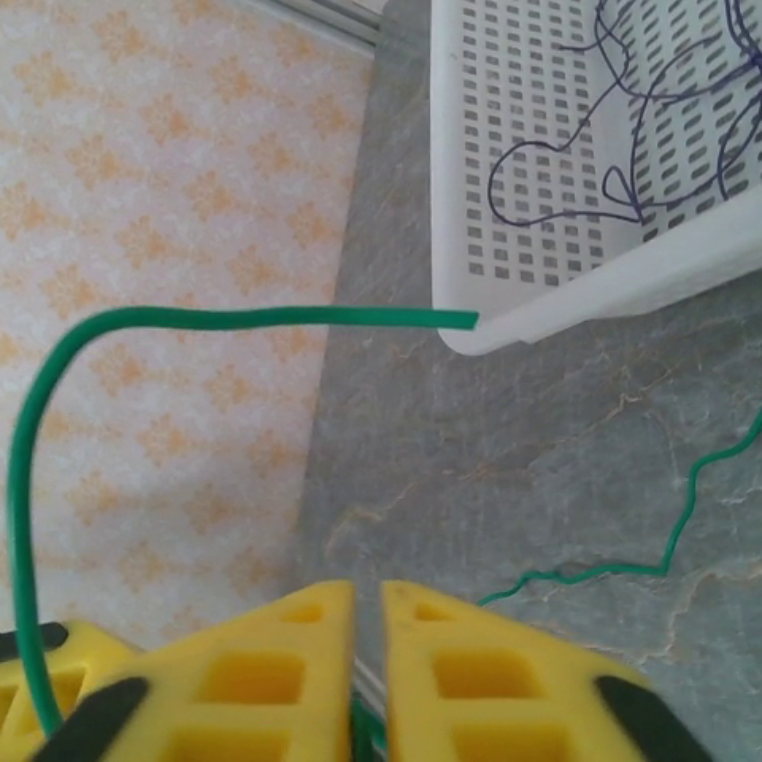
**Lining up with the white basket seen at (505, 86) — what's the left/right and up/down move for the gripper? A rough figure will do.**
77 millimeters to the right, then 67 millimeters up.

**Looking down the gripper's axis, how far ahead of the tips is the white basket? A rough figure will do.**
318 millimeters.

